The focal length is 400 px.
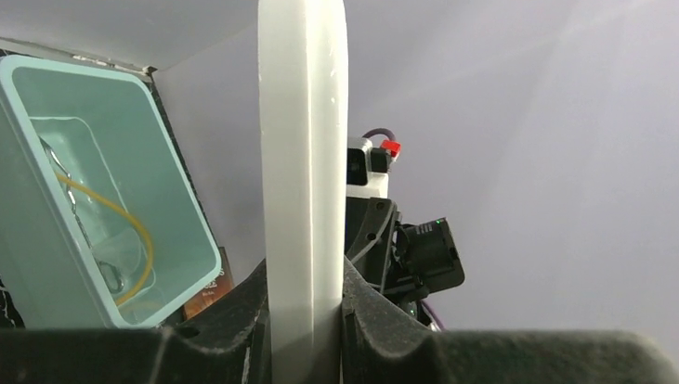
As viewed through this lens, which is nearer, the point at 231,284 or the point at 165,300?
the point at 165,300

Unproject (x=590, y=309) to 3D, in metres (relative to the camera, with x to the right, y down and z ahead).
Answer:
(0.449, 0.211, 0.736)

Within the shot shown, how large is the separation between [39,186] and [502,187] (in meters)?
0.693

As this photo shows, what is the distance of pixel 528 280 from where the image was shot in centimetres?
75.0

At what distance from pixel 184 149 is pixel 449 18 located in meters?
0.584

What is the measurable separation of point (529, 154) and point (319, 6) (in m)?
0.738

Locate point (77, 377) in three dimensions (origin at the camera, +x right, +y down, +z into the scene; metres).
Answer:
(-0.020, 0.014, 0.029)

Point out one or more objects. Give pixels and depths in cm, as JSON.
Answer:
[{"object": "tan rubber tube", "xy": [149, 251], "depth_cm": 55.9}, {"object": "lid", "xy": [299, 118], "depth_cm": 7.8}]

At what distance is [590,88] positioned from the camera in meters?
0.704

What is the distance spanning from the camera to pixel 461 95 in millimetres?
746

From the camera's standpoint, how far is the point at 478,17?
0.726 metres

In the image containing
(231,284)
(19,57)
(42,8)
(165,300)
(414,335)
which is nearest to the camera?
(414,335)

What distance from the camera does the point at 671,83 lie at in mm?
682

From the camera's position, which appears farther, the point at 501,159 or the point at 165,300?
the point at 501,159

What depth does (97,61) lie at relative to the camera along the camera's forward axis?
0.681m

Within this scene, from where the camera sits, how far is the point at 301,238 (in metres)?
0.083

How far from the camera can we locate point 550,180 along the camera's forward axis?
2.392ft

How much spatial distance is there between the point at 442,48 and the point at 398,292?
0.508 meters
